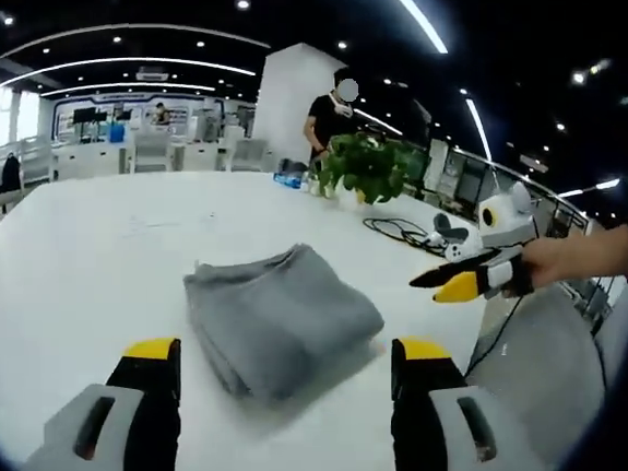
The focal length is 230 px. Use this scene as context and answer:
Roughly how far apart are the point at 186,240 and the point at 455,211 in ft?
20.285

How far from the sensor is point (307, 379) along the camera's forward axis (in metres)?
0.170

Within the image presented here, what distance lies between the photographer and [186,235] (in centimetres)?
40.8

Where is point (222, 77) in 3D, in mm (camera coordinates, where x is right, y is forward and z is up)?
(-2313, 4691, 4193)

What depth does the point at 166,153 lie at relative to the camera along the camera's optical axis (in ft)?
7.065

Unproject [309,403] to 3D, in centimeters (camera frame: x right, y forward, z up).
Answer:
(-0.1, 17.5, -15.7)

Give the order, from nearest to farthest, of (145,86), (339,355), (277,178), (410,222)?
1. (339,355)
2. (410,222)
3. (277,178)
4. (145,86)

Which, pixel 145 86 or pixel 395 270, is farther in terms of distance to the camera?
pixel 145 86

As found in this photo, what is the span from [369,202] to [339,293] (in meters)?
0.572

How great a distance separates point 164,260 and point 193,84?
6305 mm

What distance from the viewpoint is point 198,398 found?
146mm

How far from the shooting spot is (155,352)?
0.237ft

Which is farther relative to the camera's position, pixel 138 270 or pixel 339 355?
pixel 138 270

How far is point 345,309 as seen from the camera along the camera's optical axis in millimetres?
238

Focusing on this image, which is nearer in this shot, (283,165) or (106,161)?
(283,165)

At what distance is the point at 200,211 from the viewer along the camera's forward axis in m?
0.537

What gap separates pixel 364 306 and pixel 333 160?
65.0 cm

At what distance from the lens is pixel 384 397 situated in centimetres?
19.4

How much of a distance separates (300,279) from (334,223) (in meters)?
0.423

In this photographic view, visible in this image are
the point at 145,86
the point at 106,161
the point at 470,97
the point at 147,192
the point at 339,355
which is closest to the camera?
the point at 339,355

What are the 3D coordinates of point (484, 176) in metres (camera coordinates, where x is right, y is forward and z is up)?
(4.509, 4.712, 1.527)

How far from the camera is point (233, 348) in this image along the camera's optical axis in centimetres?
16.8

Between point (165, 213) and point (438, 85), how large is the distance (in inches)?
182.72
